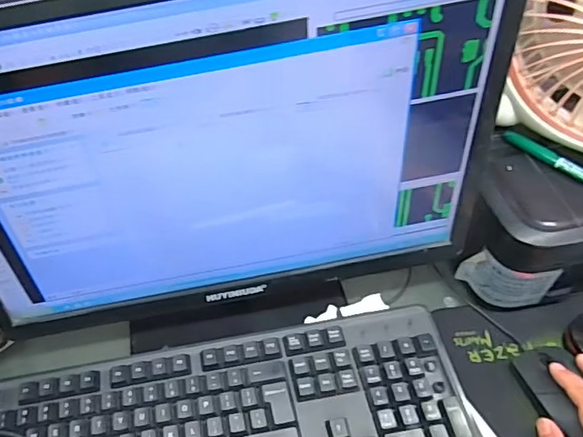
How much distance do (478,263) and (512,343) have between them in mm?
83

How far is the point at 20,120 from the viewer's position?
305 mm

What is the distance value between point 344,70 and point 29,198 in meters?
0.244

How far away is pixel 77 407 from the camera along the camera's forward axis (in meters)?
0.423

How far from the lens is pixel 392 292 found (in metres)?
0.552

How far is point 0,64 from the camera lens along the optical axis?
27.9 centimetres

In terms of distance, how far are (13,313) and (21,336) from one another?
0.148ft

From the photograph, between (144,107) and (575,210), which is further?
(575,210)

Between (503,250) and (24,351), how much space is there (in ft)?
1.603

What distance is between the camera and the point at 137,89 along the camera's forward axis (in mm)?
315

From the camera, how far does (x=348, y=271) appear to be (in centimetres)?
51.2

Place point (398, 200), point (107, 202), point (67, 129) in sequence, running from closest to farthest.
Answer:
point (67, 129) → point (107, 202) → point (398, 200)

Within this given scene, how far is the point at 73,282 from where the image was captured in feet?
1.355

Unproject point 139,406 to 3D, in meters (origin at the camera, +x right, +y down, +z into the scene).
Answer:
(-0.134, 0.165, 0.426)

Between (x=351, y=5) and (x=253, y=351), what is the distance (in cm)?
30.1

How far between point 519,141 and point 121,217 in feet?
1.243

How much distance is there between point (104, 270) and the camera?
1.360ft

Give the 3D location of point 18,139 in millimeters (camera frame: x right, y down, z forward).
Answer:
(-184, -53, 315)

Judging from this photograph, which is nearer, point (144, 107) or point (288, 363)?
point (144, 107)

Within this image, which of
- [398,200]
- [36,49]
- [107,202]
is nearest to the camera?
[36,49]

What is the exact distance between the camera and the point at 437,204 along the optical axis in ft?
1.485

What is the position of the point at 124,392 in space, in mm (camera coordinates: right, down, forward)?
(-149, 155, 432)

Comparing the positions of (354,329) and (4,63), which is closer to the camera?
(4,63)
